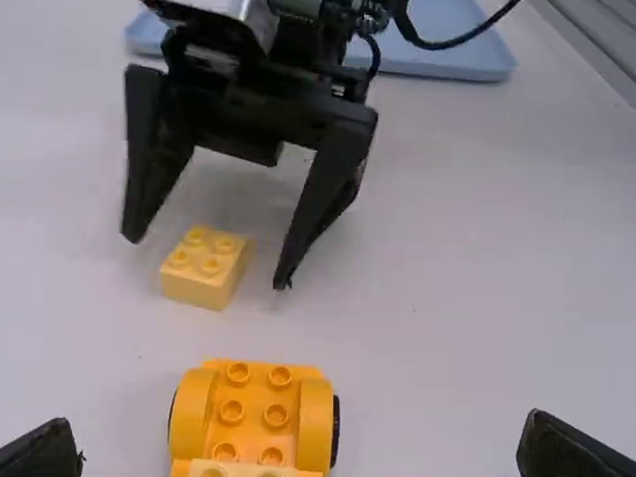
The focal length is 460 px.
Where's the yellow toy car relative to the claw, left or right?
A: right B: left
B: left

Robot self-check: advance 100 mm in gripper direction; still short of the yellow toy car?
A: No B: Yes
A: No

